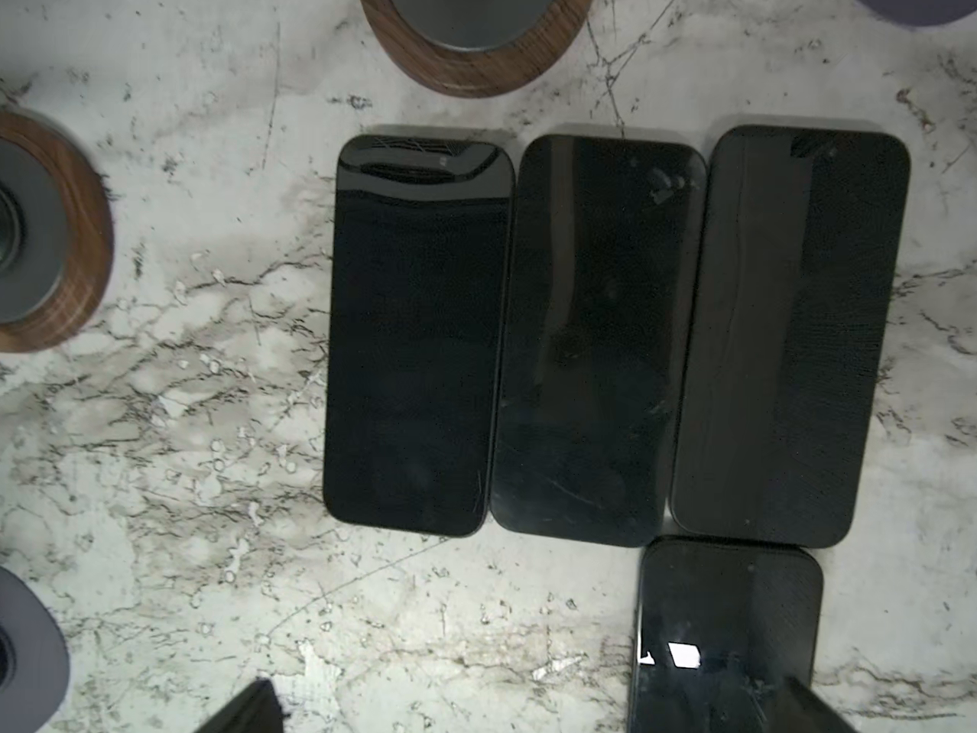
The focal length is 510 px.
> Someone directly in front of the camera, looking back at it, wants to face the dark phone near (x=805, y=204). Should they turn right or left?
left
> If a detector's box for the dark phone near (x=805, y=204) landed squarely on the black phone near (x=423, y=195), is the box displaced to the left or right of where it belongs?
left
